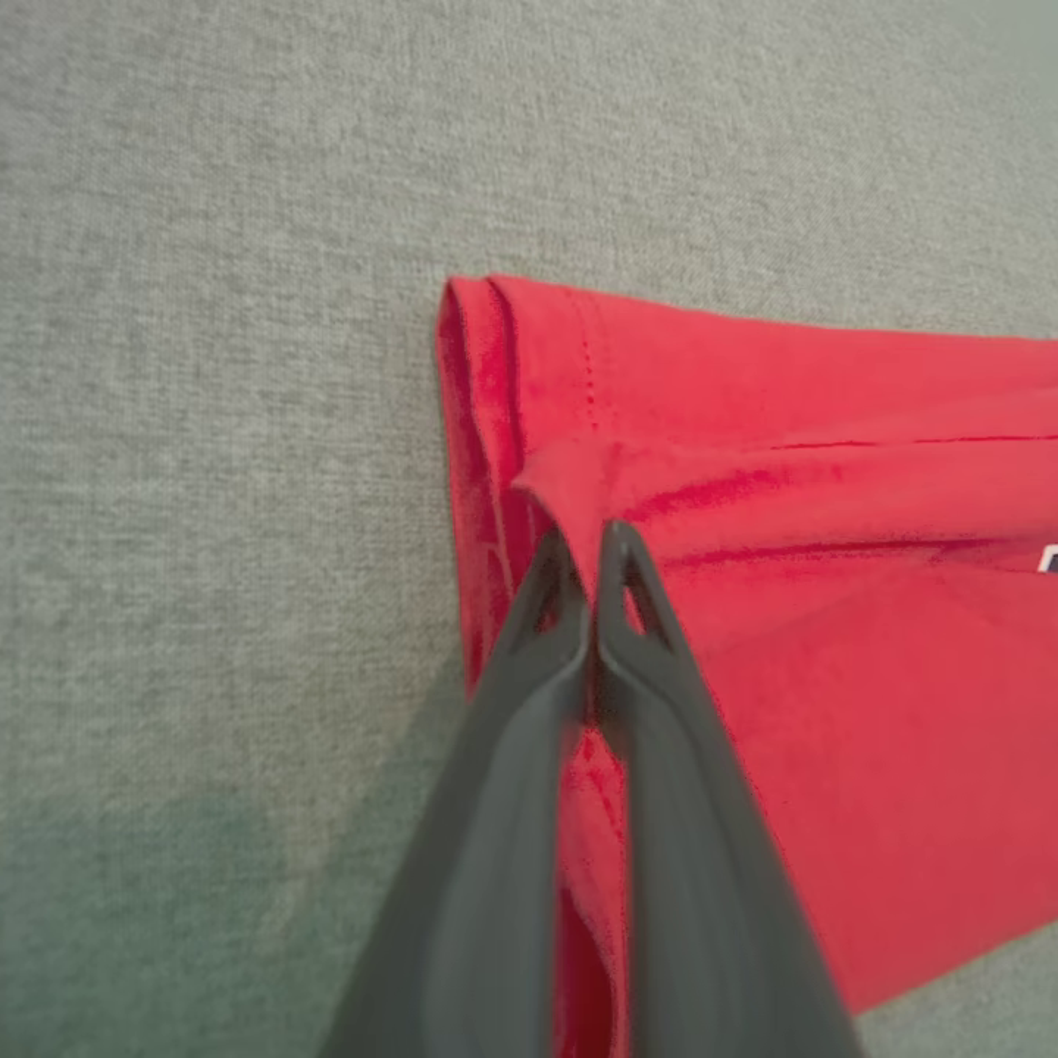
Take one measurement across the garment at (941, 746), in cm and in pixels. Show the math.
Physical size ~ 15.3 cm
Endpoints: (928, 979), (966, 336)
Size in pixels = sqrt((966 - 928)**2 + (979 - 336)**2) = 644 px
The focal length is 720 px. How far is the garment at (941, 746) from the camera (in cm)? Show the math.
Distance from the camera = focal length * physical size / size in pixels = 720 * 15.3 / 644 = 17.1 cm
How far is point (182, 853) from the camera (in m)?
0.09
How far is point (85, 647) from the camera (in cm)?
9.3
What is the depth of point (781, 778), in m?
0.13
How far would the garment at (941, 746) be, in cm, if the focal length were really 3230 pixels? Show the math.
Distance from the camera = focal length * physical size / size in pixels = 3230 * 15.3 / 644 = 76.7 cm
